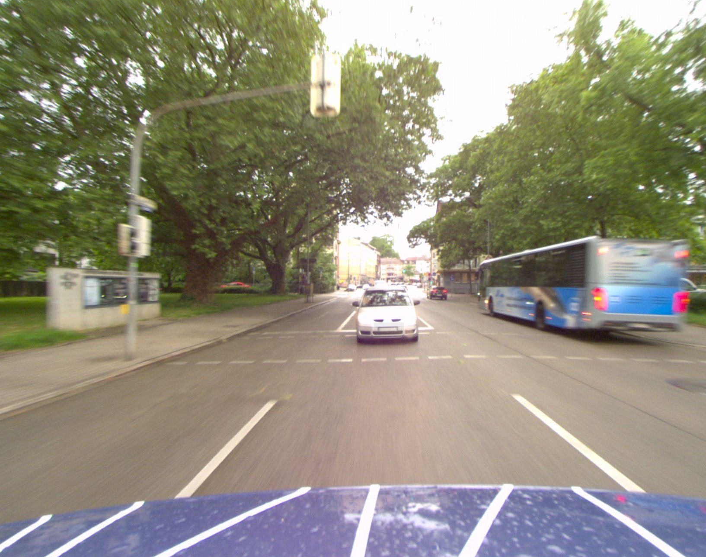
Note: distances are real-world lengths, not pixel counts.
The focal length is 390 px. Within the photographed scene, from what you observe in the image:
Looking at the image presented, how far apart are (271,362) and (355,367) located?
2103 mm

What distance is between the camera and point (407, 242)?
50.3 meters

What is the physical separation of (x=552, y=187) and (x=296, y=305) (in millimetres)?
17949

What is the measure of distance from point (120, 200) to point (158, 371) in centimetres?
881

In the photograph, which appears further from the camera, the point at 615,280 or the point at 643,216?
the point at 643,216

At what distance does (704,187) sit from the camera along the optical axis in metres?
14.2

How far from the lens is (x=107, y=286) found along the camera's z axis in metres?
13.3

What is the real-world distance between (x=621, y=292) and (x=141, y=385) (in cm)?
1083

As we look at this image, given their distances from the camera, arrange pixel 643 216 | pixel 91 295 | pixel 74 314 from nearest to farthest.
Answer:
1. pixel 74 314
2. pixel 91 295
3. pixel 643 216

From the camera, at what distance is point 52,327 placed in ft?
43.6

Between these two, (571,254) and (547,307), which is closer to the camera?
(571,254)

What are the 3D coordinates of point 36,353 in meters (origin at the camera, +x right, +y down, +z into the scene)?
(-7.35, 1.78, 9.64)

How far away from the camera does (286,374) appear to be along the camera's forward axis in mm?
7581

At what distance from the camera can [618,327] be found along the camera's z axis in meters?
9.46

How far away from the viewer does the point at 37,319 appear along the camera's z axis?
1591cm

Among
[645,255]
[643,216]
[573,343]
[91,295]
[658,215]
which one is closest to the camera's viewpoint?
[645,255]

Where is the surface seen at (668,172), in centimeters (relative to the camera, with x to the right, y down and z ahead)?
(1262, -423, 1509)

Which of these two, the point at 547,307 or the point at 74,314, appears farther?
the point at 547,307

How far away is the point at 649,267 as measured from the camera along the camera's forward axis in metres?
9.45

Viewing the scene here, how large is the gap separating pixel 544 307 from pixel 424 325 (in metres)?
4.38

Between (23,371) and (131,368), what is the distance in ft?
6.08

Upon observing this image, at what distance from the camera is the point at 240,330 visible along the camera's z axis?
1461 centimetres

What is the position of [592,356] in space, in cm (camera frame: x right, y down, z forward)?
(567, 185, 889)
